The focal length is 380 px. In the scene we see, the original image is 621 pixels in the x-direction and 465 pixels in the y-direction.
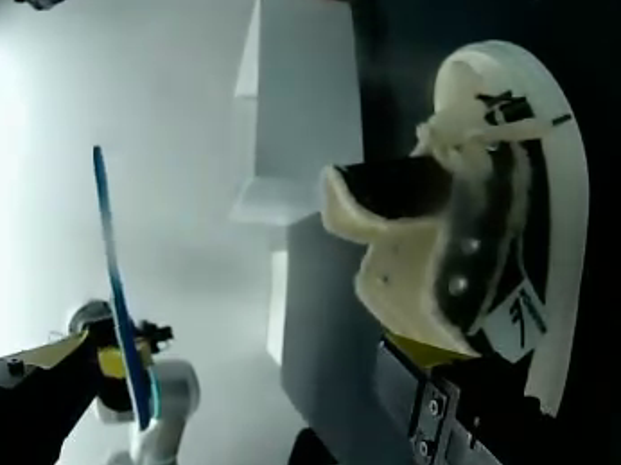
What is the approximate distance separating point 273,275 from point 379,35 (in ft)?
4.441

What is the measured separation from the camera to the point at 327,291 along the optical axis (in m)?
0.581

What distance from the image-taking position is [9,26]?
54.93 inches

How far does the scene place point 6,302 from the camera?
1.335 meters

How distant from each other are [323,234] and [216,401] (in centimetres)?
133.0

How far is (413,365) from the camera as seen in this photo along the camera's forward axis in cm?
8.5

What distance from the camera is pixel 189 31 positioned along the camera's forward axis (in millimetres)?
1694

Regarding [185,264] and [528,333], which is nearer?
[528,333]

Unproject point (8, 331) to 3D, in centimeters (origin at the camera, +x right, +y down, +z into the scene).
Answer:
(-138.8, 50.8, 132.5)

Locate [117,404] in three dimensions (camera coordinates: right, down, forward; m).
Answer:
(-0.206, 0.200, 0.355)

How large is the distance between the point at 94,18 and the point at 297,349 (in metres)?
1.947

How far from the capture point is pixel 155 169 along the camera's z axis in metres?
1.594

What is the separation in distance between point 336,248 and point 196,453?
153.9 centimetres

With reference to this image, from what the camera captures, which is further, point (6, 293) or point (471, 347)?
point (6, 293)

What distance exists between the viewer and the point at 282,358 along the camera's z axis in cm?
81.8

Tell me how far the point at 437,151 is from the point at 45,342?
71.76 inches

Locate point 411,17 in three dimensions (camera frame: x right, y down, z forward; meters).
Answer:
(0.118, -0.222, 0.348)

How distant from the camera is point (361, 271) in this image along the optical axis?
0.753 ft

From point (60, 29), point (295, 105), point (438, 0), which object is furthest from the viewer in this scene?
point (60, 29)

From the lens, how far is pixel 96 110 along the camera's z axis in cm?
152.6

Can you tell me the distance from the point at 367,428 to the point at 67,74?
77.06 inches

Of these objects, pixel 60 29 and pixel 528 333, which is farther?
pixel 60 29

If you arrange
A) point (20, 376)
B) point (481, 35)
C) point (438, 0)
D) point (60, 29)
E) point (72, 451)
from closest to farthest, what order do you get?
point (20, 376)
point (481, 35)
point (438, 0)
point (72, 451)
point (60, 29)
